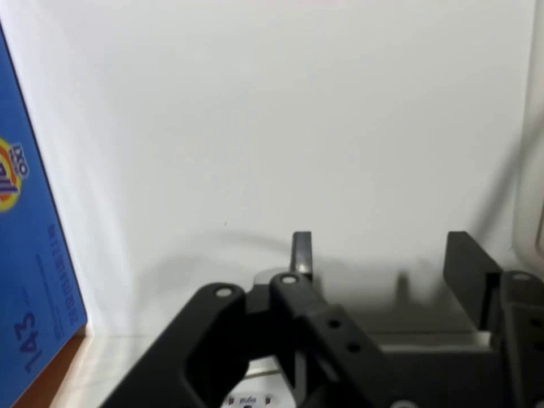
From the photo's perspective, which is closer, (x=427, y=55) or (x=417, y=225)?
(x=427, y=55)

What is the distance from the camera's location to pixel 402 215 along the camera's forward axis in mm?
307

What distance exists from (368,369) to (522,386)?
28mm

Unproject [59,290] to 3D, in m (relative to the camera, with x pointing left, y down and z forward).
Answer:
(0.167, 0.068, 0.343)

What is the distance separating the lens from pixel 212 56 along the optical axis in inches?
11.07

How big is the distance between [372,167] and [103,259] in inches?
8.90

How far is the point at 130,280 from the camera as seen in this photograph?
353 millimetres

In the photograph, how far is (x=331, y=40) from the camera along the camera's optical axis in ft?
0.881

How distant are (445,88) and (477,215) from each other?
0.321ft

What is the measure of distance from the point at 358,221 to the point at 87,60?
22.1cm

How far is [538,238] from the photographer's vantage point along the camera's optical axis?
296mm

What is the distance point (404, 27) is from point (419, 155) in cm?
8.6

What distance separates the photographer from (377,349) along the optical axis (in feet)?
0.288

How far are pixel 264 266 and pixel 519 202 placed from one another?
198 mm

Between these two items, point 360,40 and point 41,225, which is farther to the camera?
point 41,225

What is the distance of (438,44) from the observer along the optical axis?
0.262 metres

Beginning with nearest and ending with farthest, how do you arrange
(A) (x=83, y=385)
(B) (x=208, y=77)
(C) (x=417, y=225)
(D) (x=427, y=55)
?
1. (D) (x=427, y=55)
2. (B) (x=208, y=77)
3. (C) (x=417, y=225)
4. (A) (x=83, y=385)

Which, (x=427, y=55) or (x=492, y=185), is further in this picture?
(x=492, y=185)

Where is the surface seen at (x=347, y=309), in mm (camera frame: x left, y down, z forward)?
(-62, 87, 340)

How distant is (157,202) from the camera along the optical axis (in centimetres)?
32.5

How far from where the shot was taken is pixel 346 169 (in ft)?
0.979

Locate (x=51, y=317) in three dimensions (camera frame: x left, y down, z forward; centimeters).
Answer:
(16.8, 8.7, 33.3)

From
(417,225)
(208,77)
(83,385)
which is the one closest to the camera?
(208,77)
